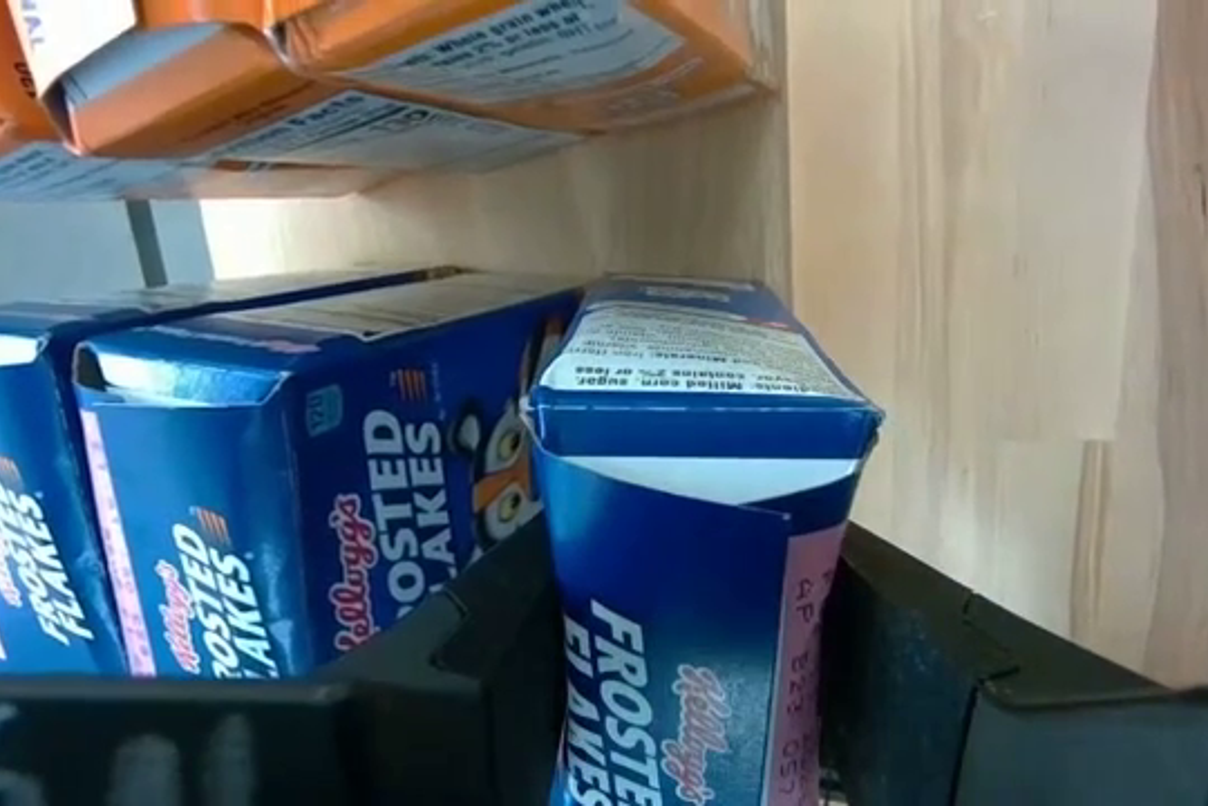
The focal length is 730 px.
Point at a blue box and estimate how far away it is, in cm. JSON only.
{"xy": [703, 424], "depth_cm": 7.3}
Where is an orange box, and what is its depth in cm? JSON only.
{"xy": [171, 86], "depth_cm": 8.8}
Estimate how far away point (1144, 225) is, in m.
0.278
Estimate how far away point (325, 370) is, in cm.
10.1
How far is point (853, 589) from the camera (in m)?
0.079
